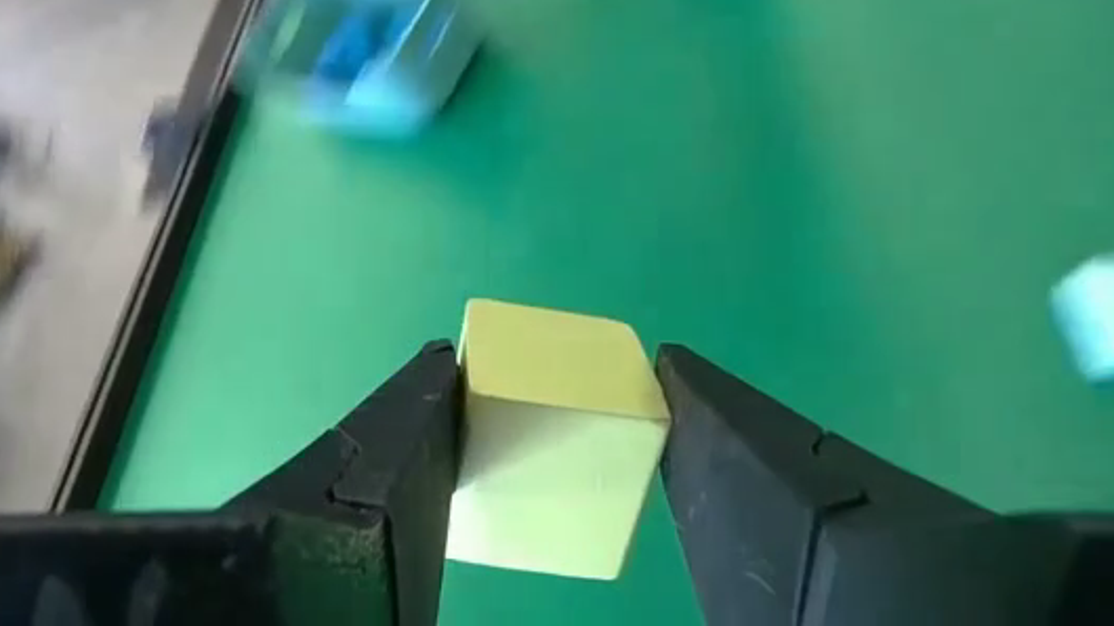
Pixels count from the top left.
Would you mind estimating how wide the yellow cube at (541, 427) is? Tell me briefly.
About 2.7 cm, judging by the image.
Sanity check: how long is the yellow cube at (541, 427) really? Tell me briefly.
About 4.0 cm.
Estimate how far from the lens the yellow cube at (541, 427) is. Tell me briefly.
8.9 cm from the camera.
